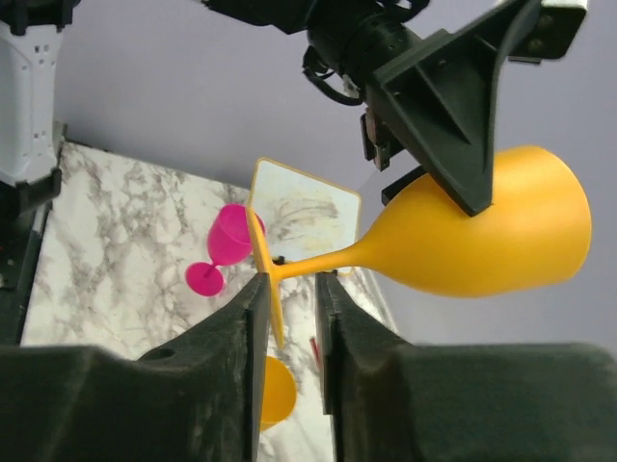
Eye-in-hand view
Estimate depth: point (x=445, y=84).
approximately 19.8 cm
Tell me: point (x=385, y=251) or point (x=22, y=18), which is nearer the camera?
point (x=385, y=251)
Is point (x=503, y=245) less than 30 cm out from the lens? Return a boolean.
true
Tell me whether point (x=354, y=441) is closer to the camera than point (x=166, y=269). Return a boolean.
true
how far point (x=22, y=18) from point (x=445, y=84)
approximately 38.5 cm
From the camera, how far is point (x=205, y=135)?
approximately 85.6 cm
